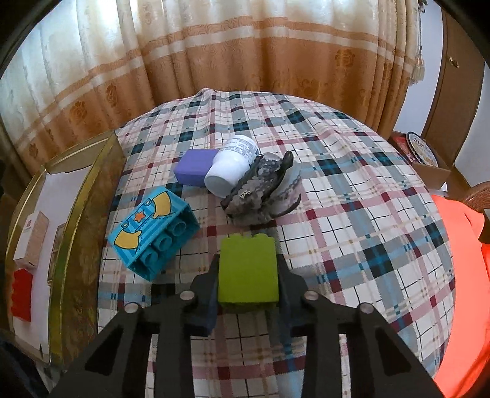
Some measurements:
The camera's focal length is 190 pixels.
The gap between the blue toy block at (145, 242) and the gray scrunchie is 0.9 in.
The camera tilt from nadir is 40 degrees.
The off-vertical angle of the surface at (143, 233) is 89 degrees.
